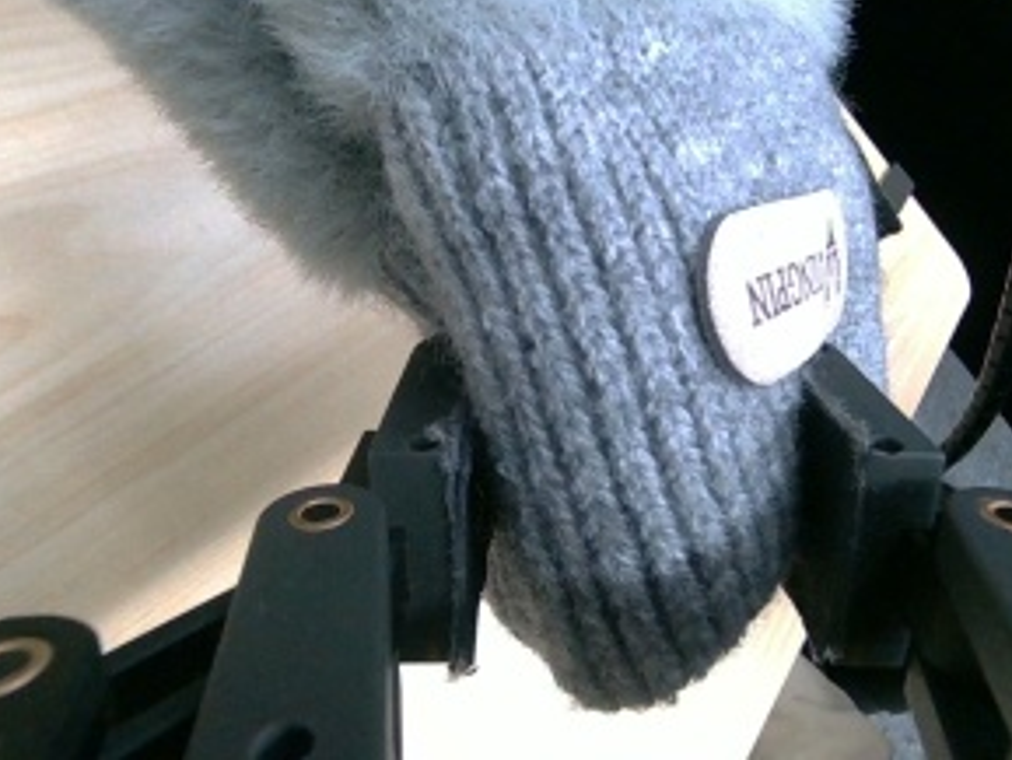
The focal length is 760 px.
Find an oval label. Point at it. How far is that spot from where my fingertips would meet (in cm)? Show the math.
Where the fingertips would meet: at (618, 390), depth ≈ 11.4 cm
Oval label: at (775, 285), depth ≈ 8.2 cm
Forward = object depth - fingertip depth = 8.2 - 11.4 = -3.2 cm
Right of the fingertips ≈ 1.4 cm
Down from the fingertips ≈ -1.3 cm
Total distance = √(forward² + right² + down²) = √((-3.2)² + 1.4² + (-1.3)²) = 3.7 cm
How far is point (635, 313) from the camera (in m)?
0.075
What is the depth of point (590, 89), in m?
0.075
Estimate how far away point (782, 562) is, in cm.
8.5
